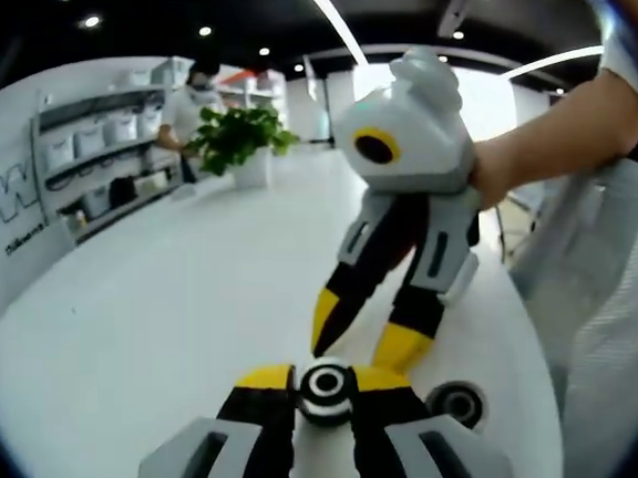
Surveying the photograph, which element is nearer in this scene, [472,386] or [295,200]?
[472,386]

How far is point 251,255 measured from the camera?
0.313 meters

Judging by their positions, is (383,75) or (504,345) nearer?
(504,345)

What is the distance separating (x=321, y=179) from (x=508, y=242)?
1.809m

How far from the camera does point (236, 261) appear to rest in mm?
300

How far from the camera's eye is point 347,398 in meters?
0.106

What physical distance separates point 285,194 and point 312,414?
55.9cm

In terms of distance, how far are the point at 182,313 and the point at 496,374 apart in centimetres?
29.0

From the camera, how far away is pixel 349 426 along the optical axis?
104 mm

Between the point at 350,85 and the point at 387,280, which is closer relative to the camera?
the point at 387,280

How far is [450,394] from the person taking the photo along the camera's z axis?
95 mm

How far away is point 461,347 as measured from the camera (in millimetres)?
142

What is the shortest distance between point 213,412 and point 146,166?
114.30 inches

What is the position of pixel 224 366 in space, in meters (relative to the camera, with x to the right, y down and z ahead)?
(-0.072, 0.096, 0.150)

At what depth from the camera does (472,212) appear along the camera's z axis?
0.111 metres

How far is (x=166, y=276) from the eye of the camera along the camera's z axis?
0.931 ft

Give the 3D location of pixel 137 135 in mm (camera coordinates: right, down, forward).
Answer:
(-1625, -978, 1521)

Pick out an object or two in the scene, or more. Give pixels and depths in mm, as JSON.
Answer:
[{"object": "small round metal wheel", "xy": [326, 390], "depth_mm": 113}]
